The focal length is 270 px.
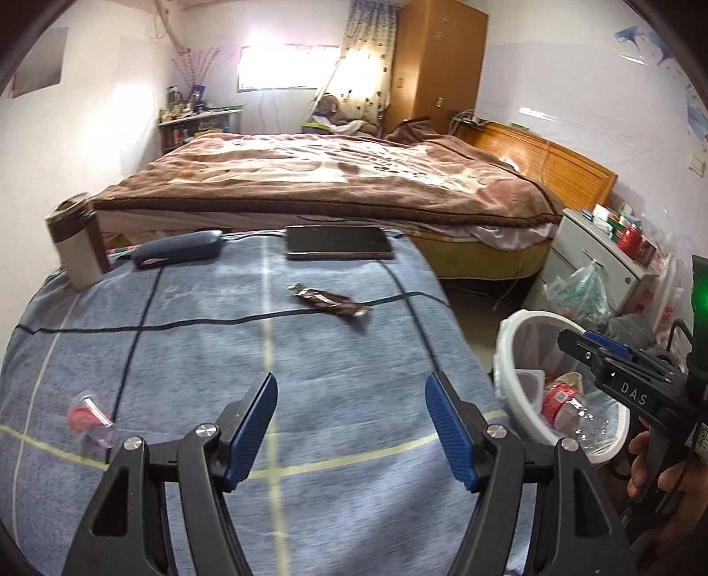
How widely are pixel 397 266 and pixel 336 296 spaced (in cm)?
11.7

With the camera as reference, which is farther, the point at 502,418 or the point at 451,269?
the point at 451,269

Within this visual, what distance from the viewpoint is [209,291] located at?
29.4cm

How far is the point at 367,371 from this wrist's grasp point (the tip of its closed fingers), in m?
0.113

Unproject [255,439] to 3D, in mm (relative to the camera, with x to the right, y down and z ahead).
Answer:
(-32, 45, 81)

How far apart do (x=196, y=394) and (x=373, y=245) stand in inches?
12.10

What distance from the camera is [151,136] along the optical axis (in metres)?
1.484

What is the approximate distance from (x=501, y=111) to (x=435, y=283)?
6.543 ft

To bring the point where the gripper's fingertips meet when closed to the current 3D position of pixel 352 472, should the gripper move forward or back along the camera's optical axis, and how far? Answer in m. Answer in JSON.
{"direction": "forward", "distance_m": 0.041}

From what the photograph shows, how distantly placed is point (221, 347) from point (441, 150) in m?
1.752

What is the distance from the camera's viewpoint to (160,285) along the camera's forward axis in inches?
11.45

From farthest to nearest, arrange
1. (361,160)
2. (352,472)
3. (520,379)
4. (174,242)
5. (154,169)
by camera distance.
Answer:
(361,160) → (154,169) → (174,242) → (520,379) → (352,472)

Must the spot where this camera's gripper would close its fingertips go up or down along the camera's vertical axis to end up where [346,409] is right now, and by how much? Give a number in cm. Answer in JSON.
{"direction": "down", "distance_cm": 4.8}

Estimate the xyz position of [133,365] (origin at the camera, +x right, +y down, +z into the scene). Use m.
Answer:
(-0.217, 0.059, 0.205)

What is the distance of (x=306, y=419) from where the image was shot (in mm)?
201

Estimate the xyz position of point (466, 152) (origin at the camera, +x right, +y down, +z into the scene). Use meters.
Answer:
(0.727, -0.959, 1.397)

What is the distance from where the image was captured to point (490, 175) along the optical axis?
3.384 ft

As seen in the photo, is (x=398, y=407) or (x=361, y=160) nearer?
(x=398, y=407)

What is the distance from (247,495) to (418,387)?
17.0cm

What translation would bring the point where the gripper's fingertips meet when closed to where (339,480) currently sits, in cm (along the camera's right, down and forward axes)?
(-0.7, 8.9, 3.6)

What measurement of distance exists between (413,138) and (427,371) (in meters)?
2.043

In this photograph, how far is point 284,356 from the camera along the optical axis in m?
0.245

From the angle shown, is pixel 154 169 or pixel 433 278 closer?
pixel 433 278

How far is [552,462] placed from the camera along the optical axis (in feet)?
0.183

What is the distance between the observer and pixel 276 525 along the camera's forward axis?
13.5 centimetres

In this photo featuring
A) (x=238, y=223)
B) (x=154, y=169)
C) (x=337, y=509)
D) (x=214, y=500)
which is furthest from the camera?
(x=154, y=169)

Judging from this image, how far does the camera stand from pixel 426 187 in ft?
2.860
